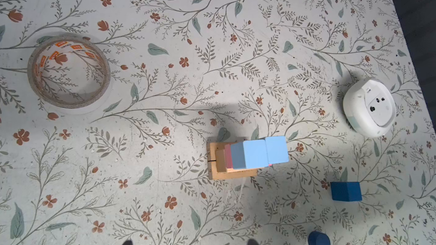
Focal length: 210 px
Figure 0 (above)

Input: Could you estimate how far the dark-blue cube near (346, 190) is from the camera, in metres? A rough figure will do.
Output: 0.35 meters
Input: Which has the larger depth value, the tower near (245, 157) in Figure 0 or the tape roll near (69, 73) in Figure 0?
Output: the tape roll
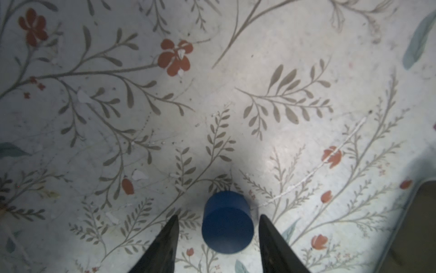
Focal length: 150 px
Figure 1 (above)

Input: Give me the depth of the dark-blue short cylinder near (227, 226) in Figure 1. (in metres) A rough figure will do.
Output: 0.09 meters
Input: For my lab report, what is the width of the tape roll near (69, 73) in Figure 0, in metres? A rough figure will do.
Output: 0.09 meters
